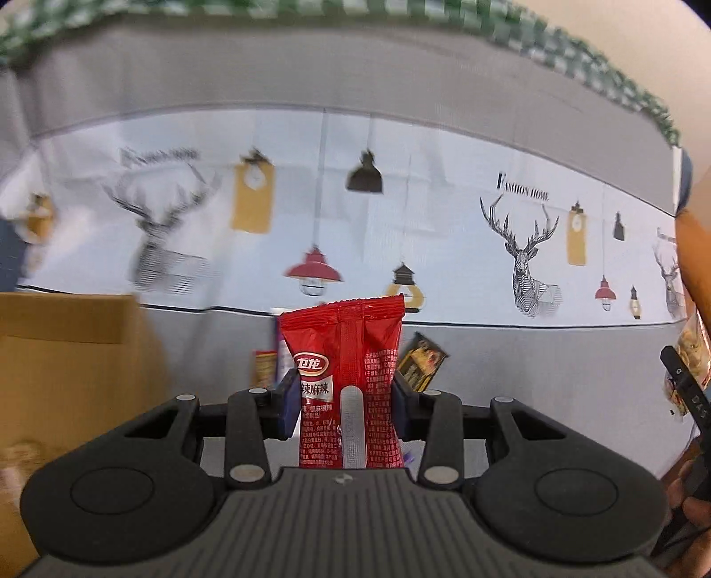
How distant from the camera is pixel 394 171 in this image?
47.5 cm

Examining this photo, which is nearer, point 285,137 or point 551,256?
point 285,137

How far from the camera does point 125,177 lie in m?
0.405

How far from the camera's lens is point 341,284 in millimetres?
469

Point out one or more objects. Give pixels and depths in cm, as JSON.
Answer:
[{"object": "printed tablecloth", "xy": [445, 214], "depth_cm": 50.2}, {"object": "cardboard box", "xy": [67, 351], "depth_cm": 29.3}, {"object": "red snack packet", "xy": [345, 383], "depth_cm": 13.5}, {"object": "dark brown packet", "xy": [422, 358], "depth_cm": 42.0}, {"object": "small yellow-and-red packet", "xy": [265, 367], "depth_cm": 37.8}]

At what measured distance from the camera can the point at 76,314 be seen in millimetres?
266

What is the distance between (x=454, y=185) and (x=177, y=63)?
46.5 centimetres

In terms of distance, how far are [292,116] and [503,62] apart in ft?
1.189

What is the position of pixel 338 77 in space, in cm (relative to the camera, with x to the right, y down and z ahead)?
(-1.1, -31.2, 39.6)

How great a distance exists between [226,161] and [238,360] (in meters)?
0.289

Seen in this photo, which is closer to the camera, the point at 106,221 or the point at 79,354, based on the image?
the point at 79,354

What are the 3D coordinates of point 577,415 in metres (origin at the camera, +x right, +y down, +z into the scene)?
(0.379, 0.195, 0.421)

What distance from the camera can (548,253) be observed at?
1.757ft

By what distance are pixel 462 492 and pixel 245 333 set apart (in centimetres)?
37.6

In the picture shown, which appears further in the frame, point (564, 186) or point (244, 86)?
point (564, 186)

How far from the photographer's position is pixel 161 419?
0.079 metres

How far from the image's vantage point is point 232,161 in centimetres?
44.2

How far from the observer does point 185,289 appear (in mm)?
411
